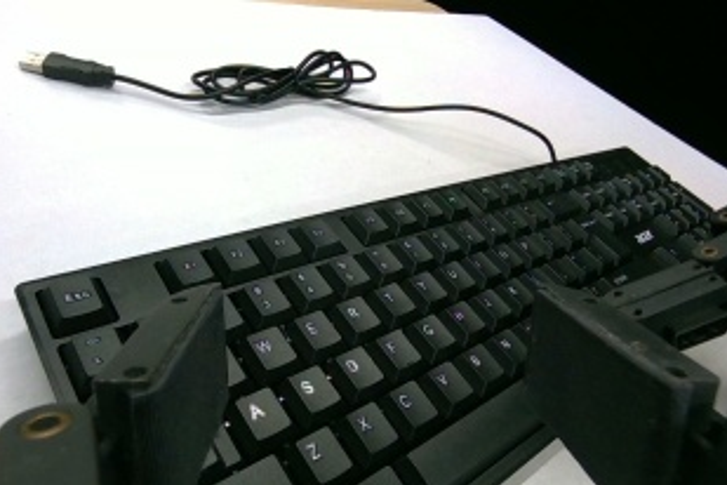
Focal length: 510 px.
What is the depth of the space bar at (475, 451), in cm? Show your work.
Real size ≈ 1.6 cm
Edge pixels: (457, 424), (485, 467)
Apparent size = √((485 − 457)² + (467 − 424)²) = 51 px
Depth = focal length × real size / apparent size = 510 × 1.6 / 51 = 16.0 cm
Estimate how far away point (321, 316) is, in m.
0.18
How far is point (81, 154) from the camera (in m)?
0.24
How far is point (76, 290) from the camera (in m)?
0.16
